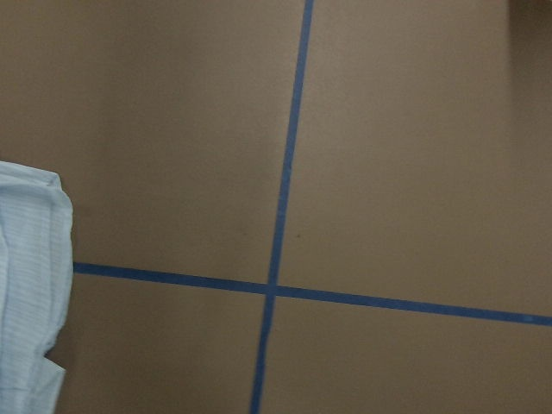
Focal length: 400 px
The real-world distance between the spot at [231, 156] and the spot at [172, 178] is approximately 64 mm.
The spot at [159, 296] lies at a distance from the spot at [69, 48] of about 274 mm.
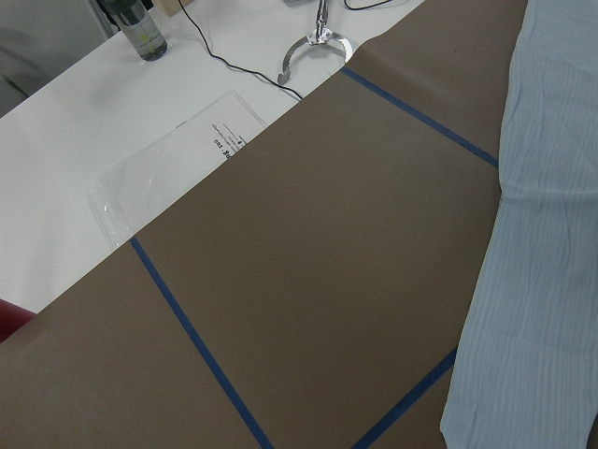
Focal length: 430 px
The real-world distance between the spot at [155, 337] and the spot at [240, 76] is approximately 570 mm.
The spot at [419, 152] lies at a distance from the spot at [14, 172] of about 847 mm.
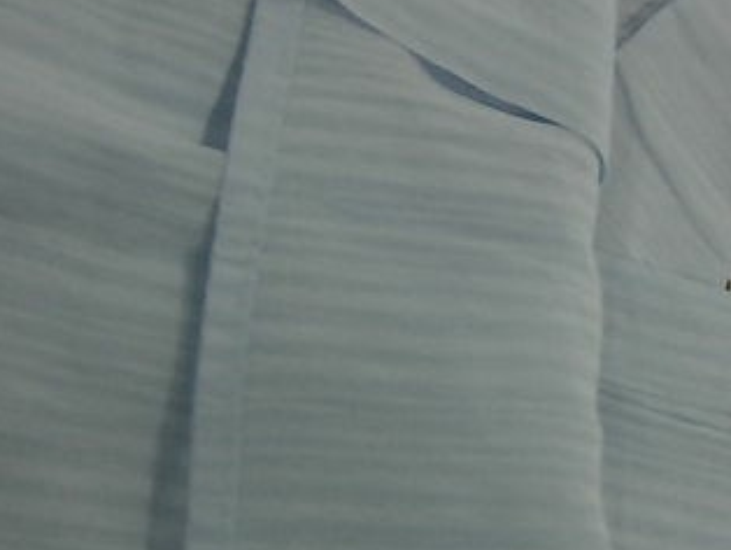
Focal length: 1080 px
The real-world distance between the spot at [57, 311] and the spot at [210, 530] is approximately 43 mm.
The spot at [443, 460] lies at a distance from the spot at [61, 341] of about 69 mm.
